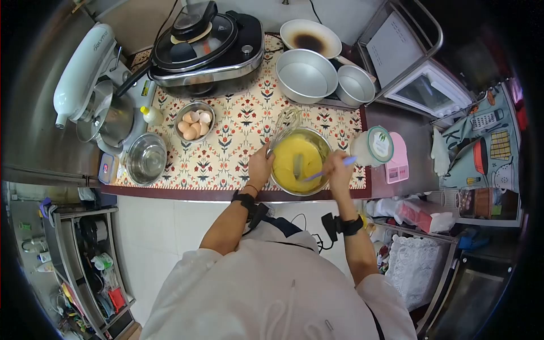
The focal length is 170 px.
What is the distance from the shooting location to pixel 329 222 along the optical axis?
380 millimetres

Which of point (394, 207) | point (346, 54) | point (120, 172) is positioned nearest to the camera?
point (120, 172)

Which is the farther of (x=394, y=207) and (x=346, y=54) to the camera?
(x=394, y=207)

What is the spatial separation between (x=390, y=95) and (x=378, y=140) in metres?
0.264

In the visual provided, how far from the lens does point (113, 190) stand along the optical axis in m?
0.518

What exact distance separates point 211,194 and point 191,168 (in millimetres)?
113

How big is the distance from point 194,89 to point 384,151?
2.323 feet

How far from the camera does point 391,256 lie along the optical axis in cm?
92.1

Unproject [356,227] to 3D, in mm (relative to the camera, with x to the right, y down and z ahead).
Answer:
(192, 125, 329)

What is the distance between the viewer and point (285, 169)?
0.549 metres

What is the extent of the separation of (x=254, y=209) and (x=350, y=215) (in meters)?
0.231

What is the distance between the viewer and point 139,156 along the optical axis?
51.6 centimetres

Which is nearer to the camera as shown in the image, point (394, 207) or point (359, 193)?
point (359, 193)

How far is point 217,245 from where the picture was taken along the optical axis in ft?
0.996

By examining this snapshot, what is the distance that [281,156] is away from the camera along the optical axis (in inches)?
22.61

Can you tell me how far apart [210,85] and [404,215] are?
1.366 m

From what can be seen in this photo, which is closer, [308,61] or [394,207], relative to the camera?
[308,61]

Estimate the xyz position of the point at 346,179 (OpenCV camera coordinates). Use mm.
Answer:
(160, 20, 330)

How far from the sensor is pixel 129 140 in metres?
0.525

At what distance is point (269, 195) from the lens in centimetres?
59.0

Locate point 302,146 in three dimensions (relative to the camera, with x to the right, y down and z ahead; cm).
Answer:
(11.9, -7.9, 58.4)

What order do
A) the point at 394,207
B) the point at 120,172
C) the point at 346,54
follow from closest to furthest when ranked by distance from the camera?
the point at 120,172, the point at 346,54, the point at 394,207

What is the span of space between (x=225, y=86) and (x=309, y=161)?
0.408m
